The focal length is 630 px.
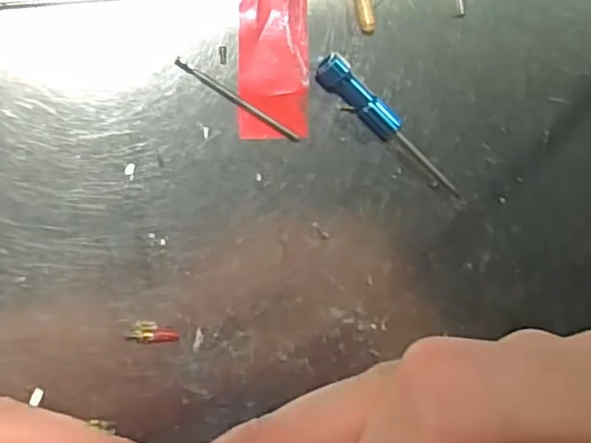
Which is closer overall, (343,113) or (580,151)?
(343,113)

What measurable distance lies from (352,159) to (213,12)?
6.2 cm

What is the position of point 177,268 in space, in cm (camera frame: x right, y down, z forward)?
(-3.5, 1.3, 18.9)

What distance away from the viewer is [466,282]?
215mm

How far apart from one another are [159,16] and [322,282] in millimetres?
95

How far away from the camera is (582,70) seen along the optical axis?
0.216m

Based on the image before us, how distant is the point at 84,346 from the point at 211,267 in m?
0.042

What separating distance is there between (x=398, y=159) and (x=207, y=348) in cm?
8.2

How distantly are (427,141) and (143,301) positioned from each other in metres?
0.101

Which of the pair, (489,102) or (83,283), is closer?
(83,283)

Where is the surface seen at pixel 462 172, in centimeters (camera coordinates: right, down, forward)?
(5.3, -1.7, 20.9)

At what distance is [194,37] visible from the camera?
0.591 feet

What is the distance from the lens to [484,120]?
21.0 cm

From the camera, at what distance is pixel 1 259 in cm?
17.5

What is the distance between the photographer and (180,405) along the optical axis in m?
0.196

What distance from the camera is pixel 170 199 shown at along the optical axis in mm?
185

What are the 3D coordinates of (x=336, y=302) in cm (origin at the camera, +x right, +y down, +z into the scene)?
(1.1, 2.3, 20.4)

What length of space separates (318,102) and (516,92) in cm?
6.8

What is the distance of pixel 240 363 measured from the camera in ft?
0.652

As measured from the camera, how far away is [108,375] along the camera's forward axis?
0.616 feet
